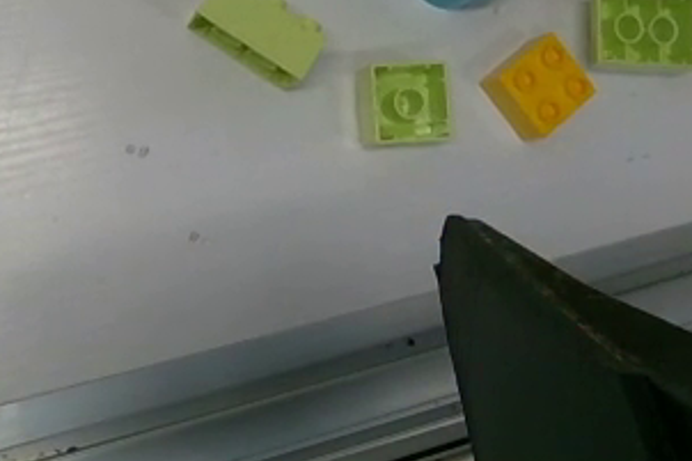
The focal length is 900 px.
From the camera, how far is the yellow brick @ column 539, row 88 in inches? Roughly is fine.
about 14 inches
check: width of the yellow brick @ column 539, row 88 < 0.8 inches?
no
